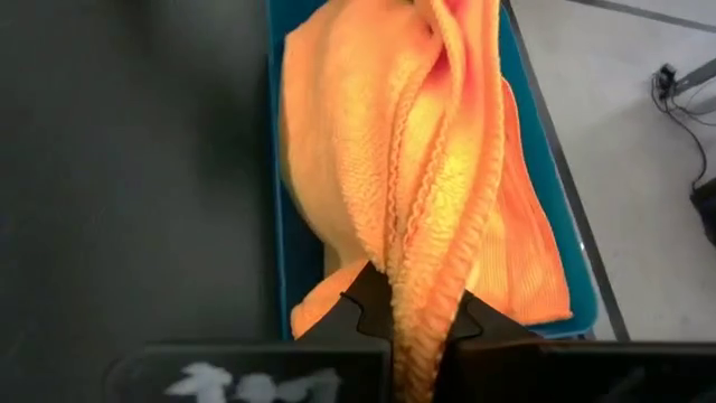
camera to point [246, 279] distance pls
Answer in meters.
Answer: Looks like 0.220 meters.
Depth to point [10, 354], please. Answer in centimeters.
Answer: I'd estimate 17.6 centimeters.
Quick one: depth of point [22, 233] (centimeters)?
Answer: Somewhere near 19.0 centimeters.
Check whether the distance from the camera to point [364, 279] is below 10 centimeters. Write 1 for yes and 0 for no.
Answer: 1
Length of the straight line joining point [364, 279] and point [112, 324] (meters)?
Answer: My estimate is 0.179 meters.
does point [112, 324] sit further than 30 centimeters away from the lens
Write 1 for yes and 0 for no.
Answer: 0
